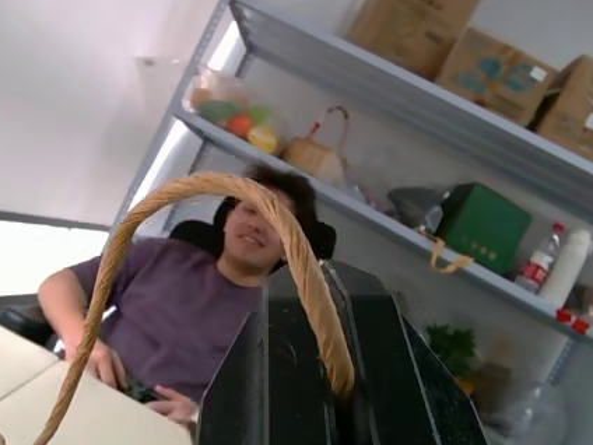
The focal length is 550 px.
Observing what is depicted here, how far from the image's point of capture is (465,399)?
0.067 meters

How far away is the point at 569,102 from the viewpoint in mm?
1516

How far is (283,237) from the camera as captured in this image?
8.5 cm

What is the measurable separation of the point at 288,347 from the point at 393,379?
13 millimetres

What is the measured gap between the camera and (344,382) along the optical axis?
0.213 feet

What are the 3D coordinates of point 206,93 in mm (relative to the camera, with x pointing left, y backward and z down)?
(260, -1579, -370)

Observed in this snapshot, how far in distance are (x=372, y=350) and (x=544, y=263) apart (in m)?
1.608

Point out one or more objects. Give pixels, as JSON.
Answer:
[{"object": "cord handle", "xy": [217, 184]}]

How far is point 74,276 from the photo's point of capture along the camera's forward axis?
974 mm

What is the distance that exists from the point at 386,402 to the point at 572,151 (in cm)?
162.8

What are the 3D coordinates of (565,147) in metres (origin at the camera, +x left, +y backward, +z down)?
(-0.707, -1.508, -0.197)

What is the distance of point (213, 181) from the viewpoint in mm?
100

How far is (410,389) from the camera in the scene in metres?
0.063

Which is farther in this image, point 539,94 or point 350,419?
point 539,94

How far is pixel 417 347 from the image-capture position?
7.0cm

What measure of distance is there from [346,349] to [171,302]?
0.938 m
